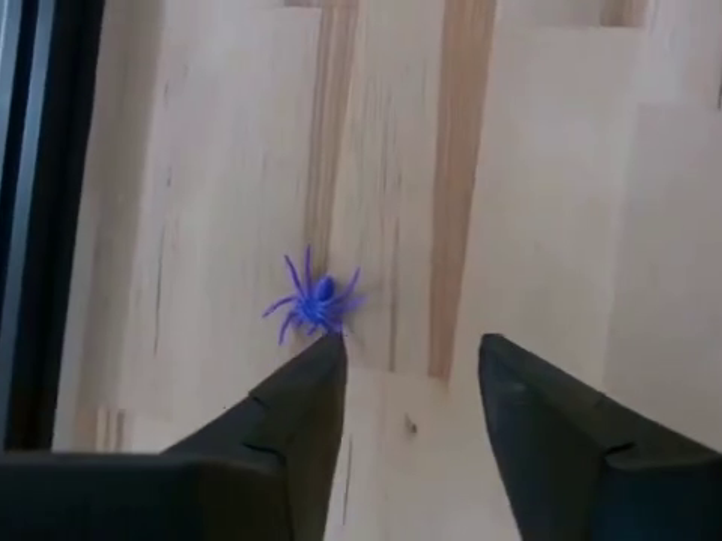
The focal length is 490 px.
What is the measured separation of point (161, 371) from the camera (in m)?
0.168

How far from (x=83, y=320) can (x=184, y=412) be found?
0.050 meters

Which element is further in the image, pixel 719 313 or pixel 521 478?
pixel 719 313

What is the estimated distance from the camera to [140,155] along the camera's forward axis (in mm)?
171

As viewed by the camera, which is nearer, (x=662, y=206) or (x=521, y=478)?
(x=521, y=478)

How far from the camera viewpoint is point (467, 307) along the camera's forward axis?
5.77 inches

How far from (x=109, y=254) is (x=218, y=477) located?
0.158 meters

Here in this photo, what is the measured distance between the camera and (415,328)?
0.150m

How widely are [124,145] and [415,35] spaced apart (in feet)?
0.350

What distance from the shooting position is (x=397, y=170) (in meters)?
0.152

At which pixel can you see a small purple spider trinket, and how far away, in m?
[318, 302], 0.155 m

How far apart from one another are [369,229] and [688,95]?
0.099 metres

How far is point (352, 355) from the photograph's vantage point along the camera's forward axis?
15.4cm

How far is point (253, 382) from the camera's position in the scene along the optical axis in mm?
161

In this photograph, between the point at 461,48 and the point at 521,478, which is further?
the point at 461,48

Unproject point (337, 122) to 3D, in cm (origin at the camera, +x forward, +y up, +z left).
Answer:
(15.6, 4.7, 0.7)

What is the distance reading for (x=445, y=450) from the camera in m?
0.147

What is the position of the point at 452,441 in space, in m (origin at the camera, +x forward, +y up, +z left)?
(0.147, -0.052, -0.028)
